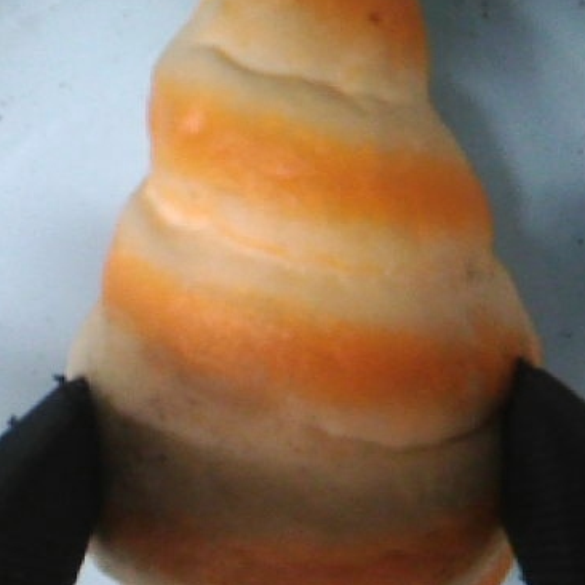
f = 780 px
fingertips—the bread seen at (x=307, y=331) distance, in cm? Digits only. 2.8
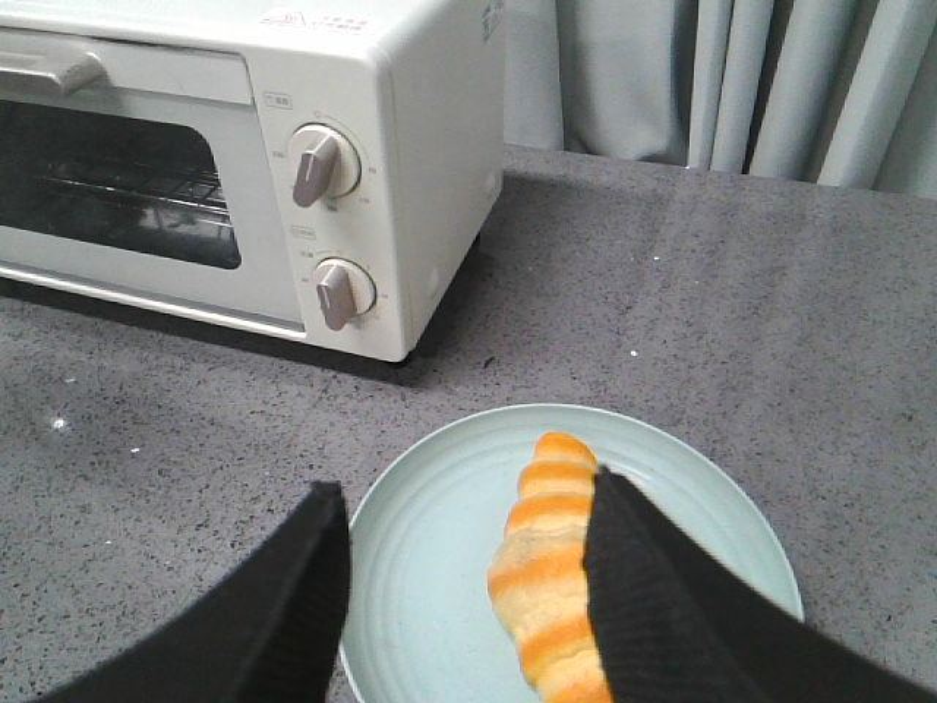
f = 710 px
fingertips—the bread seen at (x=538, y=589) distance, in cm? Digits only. 19.5
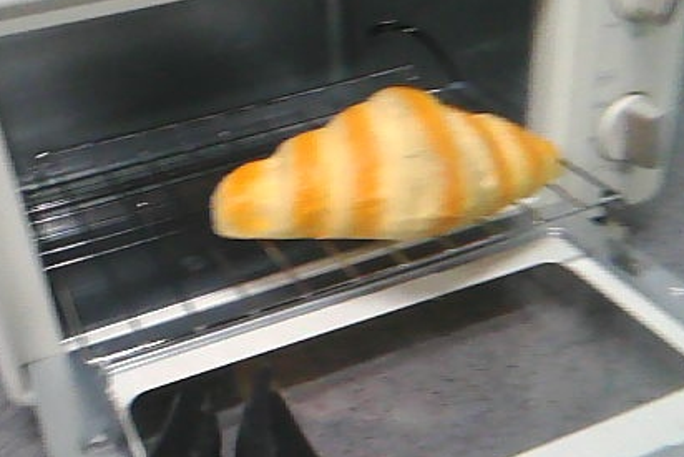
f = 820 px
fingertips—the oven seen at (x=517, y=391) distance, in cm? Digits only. 28.6
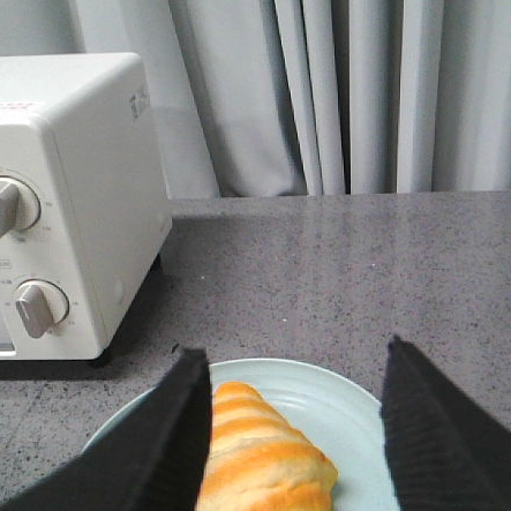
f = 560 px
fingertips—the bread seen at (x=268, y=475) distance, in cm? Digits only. 20.0
